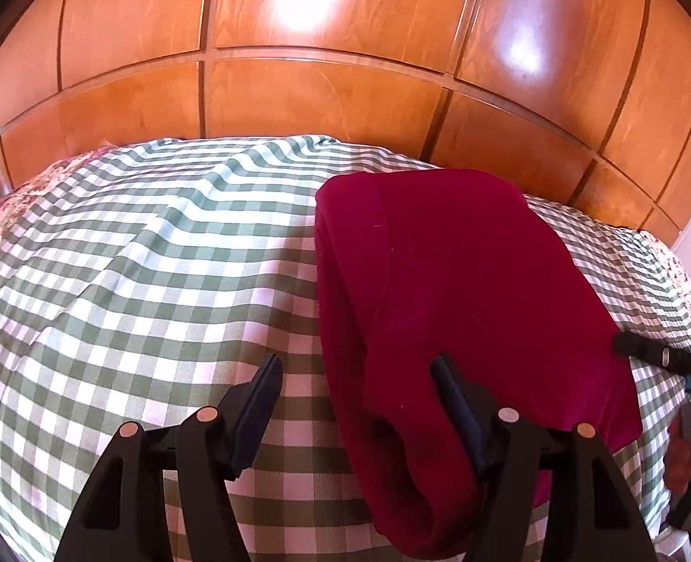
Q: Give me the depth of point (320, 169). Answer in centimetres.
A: 32.1cm
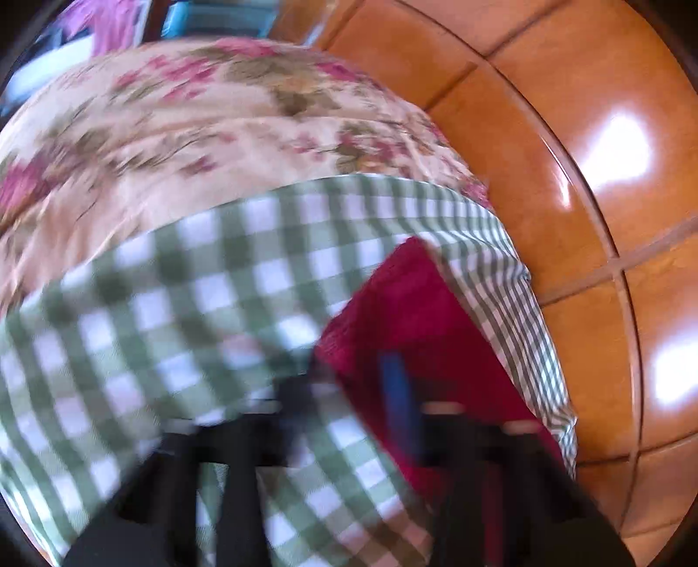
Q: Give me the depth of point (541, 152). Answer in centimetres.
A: 29.2cm
